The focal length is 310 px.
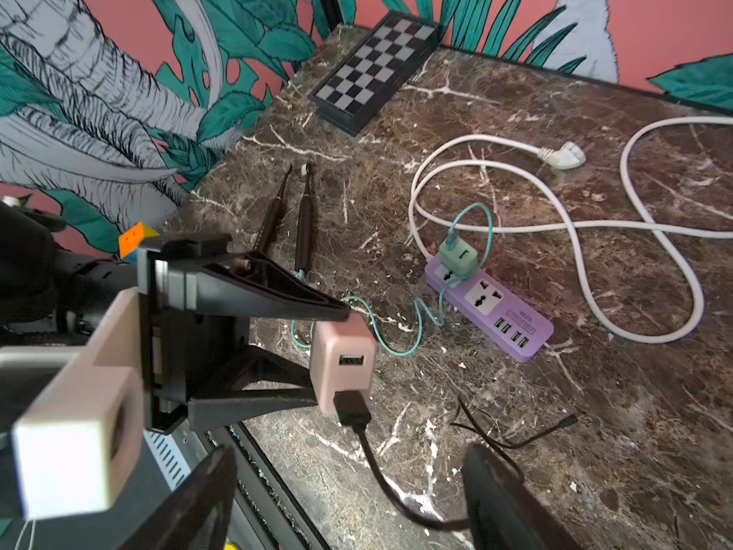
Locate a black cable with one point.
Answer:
(386, 491)

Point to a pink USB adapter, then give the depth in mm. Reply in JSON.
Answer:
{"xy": [342, 360], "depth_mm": 147}

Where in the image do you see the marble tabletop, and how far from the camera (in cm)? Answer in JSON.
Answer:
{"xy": [647, 451], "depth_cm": 32.4}

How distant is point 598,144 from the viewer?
1.525ft

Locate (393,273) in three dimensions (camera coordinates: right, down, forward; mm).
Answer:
(38, -1, 466)

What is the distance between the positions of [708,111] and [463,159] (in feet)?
1.009

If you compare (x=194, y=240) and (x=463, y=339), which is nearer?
(x=194, y=240)

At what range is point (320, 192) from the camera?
56.1cm

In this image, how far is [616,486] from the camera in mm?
319

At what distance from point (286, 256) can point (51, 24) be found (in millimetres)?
466

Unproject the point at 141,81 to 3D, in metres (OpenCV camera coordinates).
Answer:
(-0.414, -0.330, 0.545)

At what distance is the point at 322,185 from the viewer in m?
0.568

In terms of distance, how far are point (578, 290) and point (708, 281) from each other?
12.4 cm

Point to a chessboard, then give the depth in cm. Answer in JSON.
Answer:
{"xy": [375, 67], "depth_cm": 59.6}

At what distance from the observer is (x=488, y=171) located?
0.492 m

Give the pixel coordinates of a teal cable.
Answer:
(386, 349)

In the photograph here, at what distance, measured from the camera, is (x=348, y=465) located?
38.0 cm

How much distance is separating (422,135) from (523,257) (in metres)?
0.264

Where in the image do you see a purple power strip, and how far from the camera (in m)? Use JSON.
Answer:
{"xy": [488, 310], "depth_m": 0.383}

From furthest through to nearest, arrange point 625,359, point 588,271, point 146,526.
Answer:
point 588,271, point 625,359, point 146,526

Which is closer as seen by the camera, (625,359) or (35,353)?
(35,353)

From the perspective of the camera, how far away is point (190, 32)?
56.8cm

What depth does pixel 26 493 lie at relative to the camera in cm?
7.5
